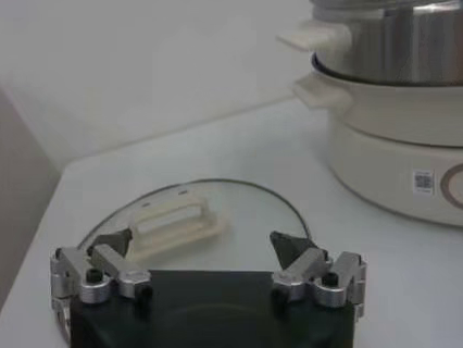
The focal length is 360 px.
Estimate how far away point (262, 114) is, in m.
0.67
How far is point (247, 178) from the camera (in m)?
0.50
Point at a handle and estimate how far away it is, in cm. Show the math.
Location: (321, 96)
Edges: (313, 109), (329, 82)
Span in the image = sqrt((329 - 313)^2 + (109 - 82)^2) = 31 px
Real span ≈ 3.4 cm
Depth = focal length * real span / span in the image = 360 * 3.4 / 31 = 39.5 cm
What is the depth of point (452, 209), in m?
0.32
